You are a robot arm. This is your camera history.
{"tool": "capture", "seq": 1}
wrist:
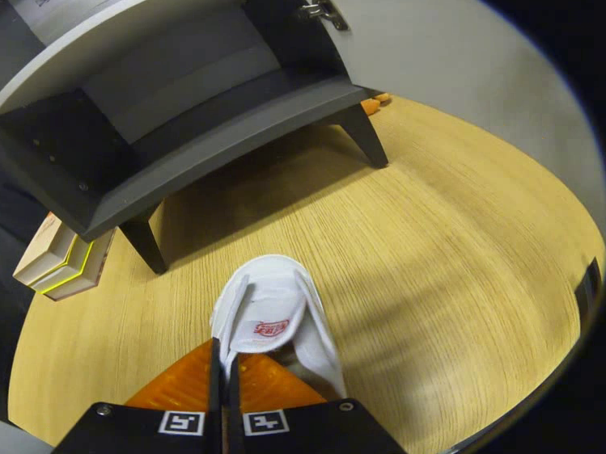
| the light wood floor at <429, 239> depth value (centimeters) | 21.0 |
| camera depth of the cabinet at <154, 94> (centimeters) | 33.0 |
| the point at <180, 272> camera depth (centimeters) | 27.0 |
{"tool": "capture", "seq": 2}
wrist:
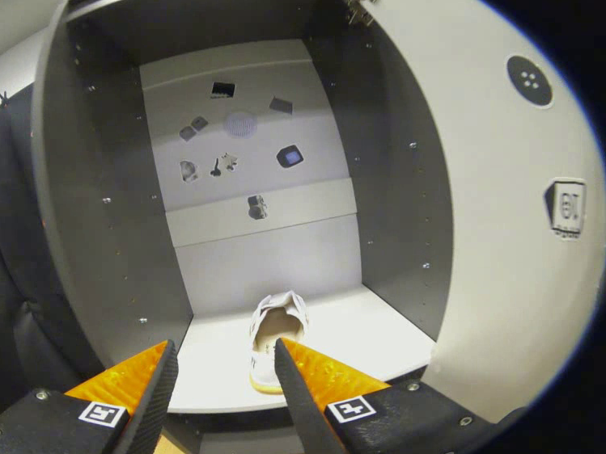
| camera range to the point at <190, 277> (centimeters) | 39.5 |
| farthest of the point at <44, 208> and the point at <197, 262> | point at <197, 262> |
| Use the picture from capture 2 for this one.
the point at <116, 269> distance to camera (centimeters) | 19.9 |
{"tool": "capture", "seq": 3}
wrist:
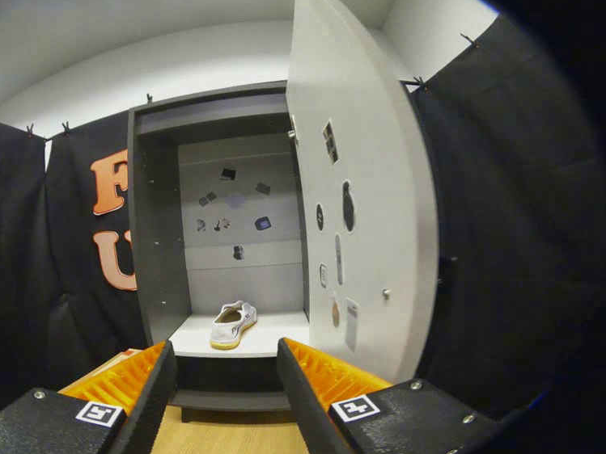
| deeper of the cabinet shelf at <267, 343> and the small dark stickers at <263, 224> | small dark stickers |
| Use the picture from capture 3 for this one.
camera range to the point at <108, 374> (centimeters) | 7.4 |
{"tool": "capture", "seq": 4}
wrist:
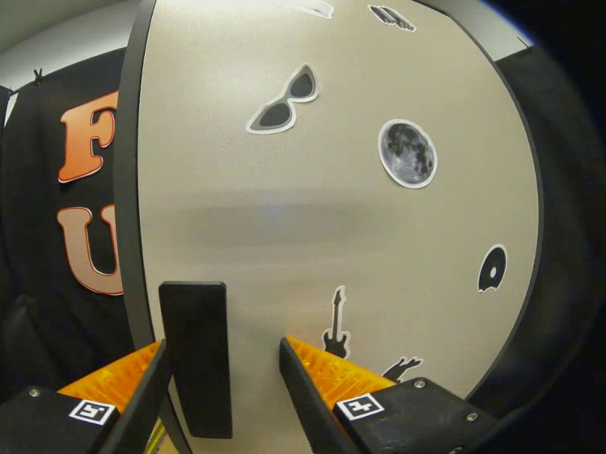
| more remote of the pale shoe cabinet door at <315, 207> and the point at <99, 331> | point at <99, 331> |
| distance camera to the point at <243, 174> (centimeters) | 13.6 |
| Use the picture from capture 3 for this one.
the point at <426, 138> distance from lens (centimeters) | 103.6 |
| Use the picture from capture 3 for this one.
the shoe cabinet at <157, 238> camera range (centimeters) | 50.2 |
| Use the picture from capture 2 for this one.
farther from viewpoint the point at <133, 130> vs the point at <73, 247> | point at <133, 130> |
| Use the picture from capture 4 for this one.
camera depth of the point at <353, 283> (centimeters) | 15.3 |
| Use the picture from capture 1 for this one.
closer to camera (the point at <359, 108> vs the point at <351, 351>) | point at <351, 351> |
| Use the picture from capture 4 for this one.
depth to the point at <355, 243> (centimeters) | 15.2 |
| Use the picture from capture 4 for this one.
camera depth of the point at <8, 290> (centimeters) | 44.6 |
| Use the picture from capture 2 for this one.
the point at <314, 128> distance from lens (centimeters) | 41.9 |
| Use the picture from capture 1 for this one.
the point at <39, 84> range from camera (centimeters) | 12.1 |
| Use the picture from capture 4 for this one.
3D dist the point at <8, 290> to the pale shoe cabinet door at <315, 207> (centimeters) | 106.2 |
